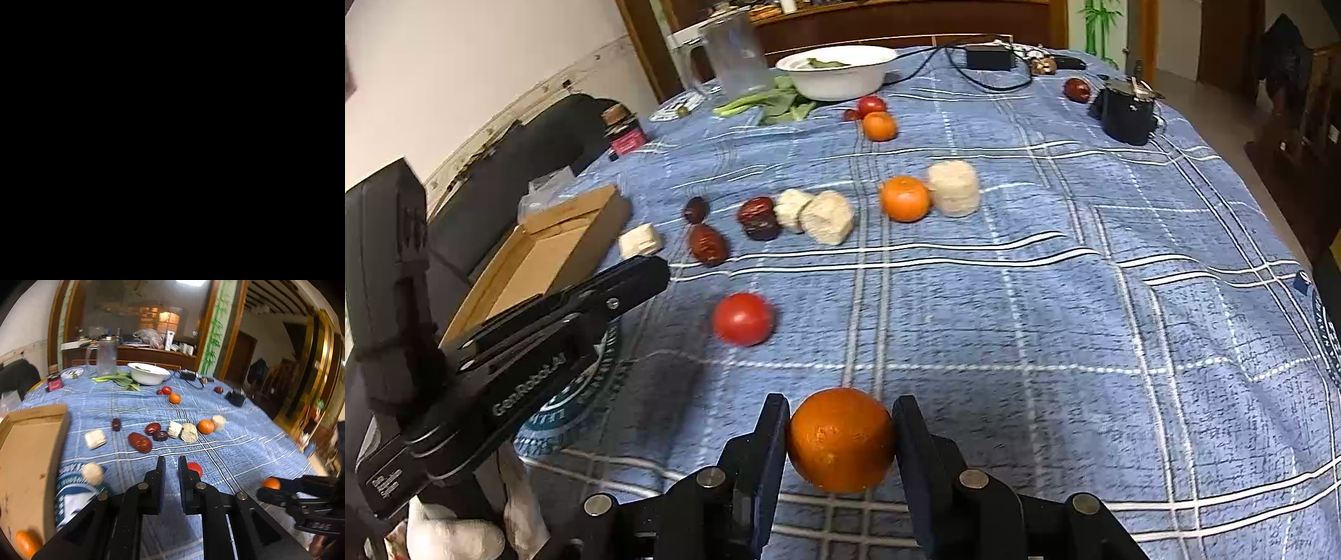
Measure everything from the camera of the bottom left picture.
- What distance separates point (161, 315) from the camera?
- ~846 millimeters
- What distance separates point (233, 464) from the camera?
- ~222 millimeters
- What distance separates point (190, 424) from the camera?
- ~249 millimeters
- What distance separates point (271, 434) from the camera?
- ~336 millimeters
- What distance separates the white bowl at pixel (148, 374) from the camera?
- ~388 millimeters
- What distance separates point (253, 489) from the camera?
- ~177 millimeters
